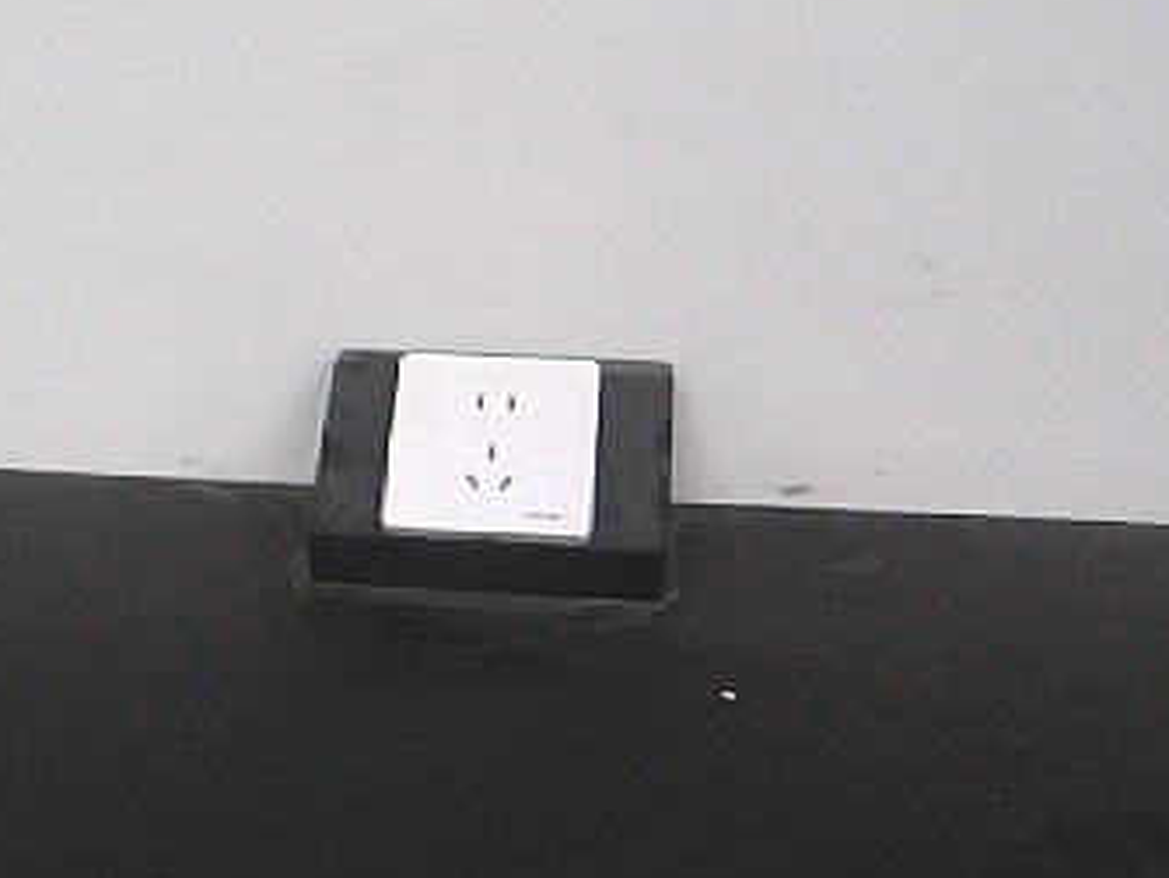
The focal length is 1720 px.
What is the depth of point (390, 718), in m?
0.63
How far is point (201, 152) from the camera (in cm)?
71.5
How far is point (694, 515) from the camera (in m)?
0.76
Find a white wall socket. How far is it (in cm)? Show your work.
Pixel: (495, 435)
Opposite edges: (390, 440), (596, 453)
Size in the image = √((596 − 390)² + (453 − 440)²) = 206 px
Physical size ≈ 8.5 cm
Distance = focal length × physical size ÷ size in the image = 1720 × 8.5 ÷ 206 = 71.0 cm
